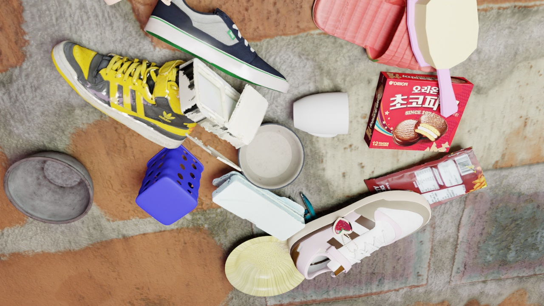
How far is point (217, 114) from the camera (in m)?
0.54
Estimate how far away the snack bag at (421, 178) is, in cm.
77.4
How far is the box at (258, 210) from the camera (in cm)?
73.7
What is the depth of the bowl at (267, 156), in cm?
69.6
